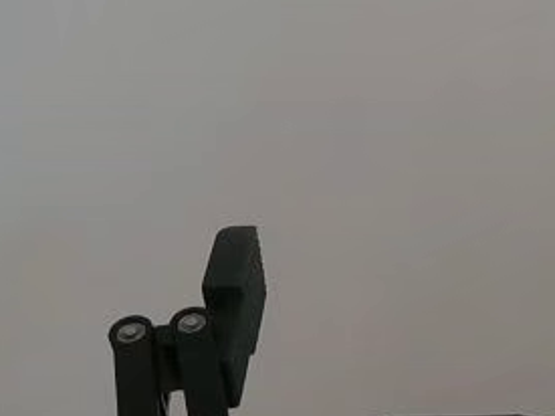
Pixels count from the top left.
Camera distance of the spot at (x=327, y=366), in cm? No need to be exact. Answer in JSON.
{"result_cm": 42}
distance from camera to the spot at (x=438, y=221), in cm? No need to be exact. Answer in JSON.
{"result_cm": 45}
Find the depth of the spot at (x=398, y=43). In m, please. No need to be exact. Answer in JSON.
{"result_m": 0.42}
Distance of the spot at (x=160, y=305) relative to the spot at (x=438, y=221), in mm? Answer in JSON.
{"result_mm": 164}
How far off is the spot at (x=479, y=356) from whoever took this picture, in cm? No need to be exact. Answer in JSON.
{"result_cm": 48}
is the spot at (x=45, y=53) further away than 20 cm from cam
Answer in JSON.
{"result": true}
